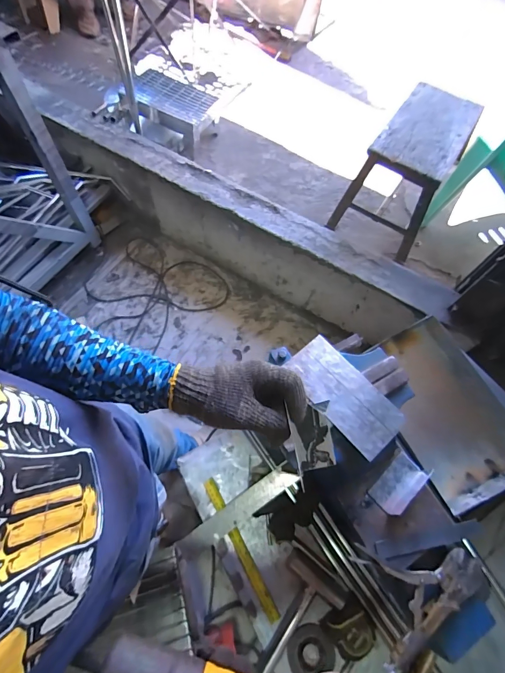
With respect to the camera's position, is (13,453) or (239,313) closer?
(13,453)

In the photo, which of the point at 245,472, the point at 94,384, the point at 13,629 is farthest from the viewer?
the point at 245,472

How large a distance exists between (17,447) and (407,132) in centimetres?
127.3

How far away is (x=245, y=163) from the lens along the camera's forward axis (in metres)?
1.521

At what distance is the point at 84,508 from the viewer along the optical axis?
0.315m

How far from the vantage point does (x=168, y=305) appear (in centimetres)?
151.2

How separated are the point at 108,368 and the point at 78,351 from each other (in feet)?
0.112

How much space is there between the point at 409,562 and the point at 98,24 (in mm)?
2499

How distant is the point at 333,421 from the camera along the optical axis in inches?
22.64

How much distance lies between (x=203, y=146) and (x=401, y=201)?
91.3 cm

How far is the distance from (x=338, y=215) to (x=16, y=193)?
4.315 ft

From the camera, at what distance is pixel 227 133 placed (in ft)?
5.300

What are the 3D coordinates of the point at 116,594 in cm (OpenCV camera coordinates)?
(-16.3, 30.9, 41.9)

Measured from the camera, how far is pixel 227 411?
0.366m

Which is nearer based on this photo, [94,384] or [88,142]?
[94,384]

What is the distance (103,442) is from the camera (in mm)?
391

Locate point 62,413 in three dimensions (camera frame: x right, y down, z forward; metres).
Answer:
(-0.180, 0.073, 0.332)

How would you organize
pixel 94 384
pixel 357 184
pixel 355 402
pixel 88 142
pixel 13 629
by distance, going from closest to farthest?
1. pixel 13 629
2. pixel 94 384
3. pixel 355 402
4. pixel 357 184
5. pixel 88 142

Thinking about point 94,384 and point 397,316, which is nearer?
point 94,384

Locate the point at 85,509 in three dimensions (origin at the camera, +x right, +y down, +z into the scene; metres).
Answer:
(-0.150, 0.155, 0.315)

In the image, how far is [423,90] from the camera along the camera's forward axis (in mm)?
1182

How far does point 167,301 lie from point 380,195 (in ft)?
3.366

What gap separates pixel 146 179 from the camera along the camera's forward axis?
54.50 inches
